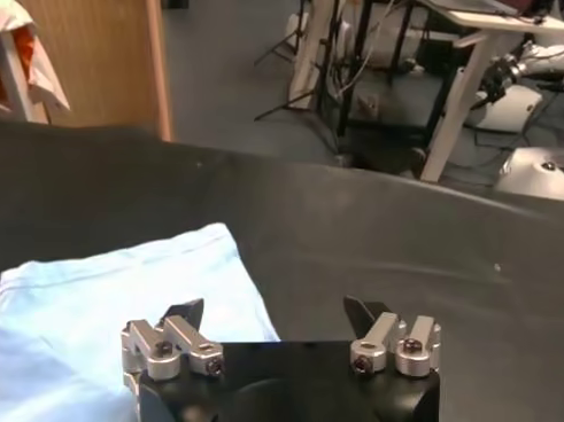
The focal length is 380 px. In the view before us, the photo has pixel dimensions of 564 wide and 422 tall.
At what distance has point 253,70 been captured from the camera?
9.630 ft

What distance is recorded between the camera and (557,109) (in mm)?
2878

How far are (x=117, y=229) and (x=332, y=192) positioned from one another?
0.200 meters

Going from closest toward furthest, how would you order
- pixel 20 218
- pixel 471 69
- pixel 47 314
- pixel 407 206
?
pixel 47 314
pixel 20 218
pixel 407 206
pixel 471 69

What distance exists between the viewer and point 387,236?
0.332 metres

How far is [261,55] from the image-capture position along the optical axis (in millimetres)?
3208

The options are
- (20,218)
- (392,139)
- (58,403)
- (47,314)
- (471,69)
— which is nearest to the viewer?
(58,403)

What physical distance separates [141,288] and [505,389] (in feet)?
0.799

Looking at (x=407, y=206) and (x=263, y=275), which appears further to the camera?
(x=407, y=206)

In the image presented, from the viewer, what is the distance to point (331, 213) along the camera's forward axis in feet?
1.141

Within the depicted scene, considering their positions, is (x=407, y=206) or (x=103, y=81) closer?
(x=407, y=206)

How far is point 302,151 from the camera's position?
2.046m

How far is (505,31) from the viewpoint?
1176mm

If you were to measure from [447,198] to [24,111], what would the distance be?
111.1 centimetres

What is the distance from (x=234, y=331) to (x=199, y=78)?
8.986 feet

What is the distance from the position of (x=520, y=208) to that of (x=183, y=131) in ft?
6.379

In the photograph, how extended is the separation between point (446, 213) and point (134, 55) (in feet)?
5.557

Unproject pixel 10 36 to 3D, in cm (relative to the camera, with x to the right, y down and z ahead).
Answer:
(-68.6, -44.3, 91.1)

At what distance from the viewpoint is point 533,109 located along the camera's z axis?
241.1cm

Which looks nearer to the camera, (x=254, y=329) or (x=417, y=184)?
(x=254, y=329)

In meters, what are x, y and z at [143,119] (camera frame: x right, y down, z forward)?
(-0.699, -0.458, 1.860)

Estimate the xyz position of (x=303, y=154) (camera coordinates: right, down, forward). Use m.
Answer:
(0.111, -0.300, 2.022)

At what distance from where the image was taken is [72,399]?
0.192 meters
